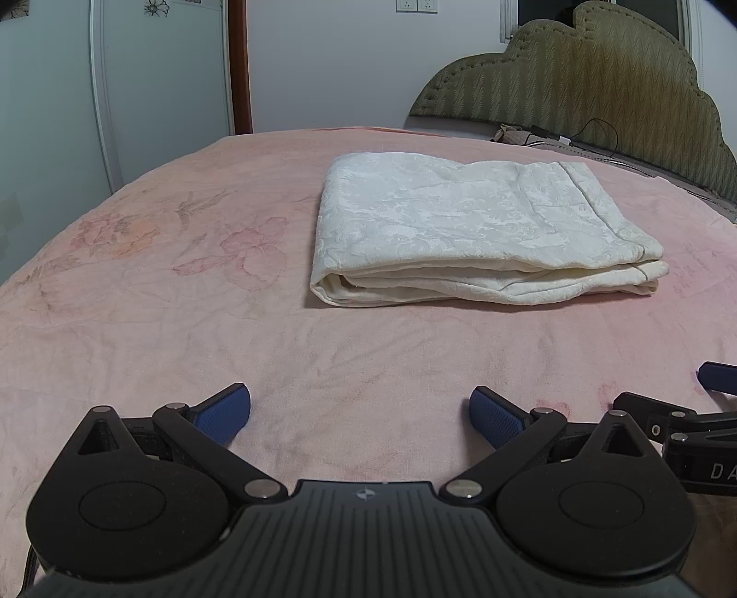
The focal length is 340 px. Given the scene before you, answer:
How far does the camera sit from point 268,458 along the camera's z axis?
0.414ft

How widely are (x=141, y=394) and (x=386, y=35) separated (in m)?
1.546

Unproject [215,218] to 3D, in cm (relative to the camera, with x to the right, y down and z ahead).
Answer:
(-14.3, -8.5, 29.9)

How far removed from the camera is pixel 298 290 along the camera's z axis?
0.214 meters

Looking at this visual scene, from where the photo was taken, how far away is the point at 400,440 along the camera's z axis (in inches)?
5.29

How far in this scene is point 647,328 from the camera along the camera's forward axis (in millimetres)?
179

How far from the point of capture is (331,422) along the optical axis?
0.463 feet

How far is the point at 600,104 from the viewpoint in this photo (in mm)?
1052

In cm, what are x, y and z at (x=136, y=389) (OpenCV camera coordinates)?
(-12.0, 4.3, 14.7)

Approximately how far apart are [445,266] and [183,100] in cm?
126.1

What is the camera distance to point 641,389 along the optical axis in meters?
0.141

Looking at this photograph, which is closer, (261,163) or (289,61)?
(261,163)

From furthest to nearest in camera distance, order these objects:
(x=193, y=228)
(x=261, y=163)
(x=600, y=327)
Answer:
(x=261, y=163), (x=193, y=228), (x=600, y=327)

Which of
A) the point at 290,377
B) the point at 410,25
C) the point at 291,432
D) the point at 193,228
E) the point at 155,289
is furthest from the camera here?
the point at 410,25

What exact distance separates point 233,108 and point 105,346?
61.86 inches

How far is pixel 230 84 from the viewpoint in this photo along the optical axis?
123.4 cm

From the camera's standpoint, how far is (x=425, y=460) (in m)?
0.126

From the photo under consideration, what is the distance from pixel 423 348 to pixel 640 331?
16.0cm

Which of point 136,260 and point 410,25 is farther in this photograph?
point 410,25

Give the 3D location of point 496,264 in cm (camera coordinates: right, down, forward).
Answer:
(7.7, -2.6, 19.0)

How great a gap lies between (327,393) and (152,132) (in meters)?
1.111

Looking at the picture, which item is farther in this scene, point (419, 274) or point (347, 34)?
point (347, 34)

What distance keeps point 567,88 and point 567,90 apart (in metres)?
0.014
